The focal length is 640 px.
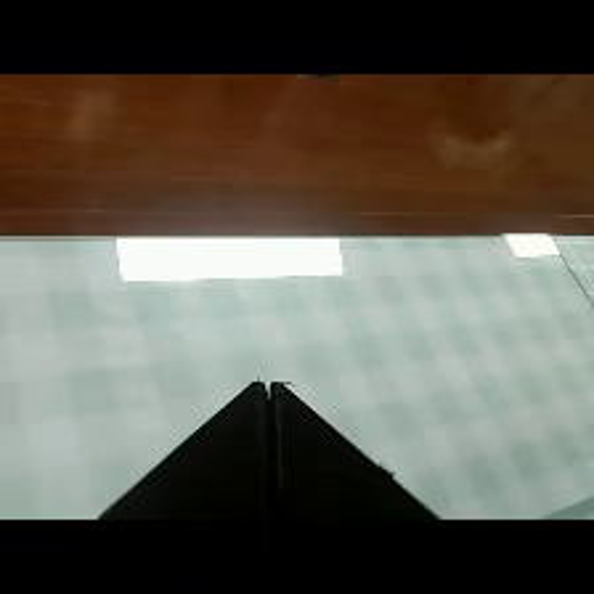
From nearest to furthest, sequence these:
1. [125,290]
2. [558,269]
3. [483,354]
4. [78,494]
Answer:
[78,494]
[125,290]
[483,354]
[558,269]

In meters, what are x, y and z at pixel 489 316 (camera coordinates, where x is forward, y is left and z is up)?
(0.844, -0.282, -0.013)

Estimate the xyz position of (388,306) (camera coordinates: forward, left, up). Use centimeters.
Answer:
(76.4, -13.4, 0.1)

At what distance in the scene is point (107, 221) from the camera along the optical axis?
641mm

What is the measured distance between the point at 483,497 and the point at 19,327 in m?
0.486

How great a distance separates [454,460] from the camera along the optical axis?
0.675 meters

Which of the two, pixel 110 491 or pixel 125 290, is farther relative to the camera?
pixel 125 290

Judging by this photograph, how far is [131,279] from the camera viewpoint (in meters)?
0.615

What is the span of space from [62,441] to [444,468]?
385 millimetres

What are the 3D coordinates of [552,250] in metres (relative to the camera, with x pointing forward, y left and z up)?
(1.017, -0.441, 0.091)

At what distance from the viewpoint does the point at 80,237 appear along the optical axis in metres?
0.616

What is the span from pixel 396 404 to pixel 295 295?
160 mm

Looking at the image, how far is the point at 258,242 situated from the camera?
0.722 metres

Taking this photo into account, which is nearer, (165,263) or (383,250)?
(165,263)

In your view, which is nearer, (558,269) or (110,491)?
(110,491)

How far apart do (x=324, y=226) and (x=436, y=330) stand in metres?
0.187

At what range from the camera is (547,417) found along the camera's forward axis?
78.4cm

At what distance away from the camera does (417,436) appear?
2.198 ft

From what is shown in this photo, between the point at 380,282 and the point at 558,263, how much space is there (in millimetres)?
387

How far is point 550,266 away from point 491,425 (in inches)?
14.61

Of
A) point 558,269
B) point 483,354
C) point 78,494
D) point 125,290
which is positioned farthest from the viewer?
point 558,269

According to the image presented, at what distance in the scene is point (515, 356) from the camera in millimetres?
823

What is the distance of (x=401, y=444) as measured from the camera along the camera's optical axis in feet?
2.146
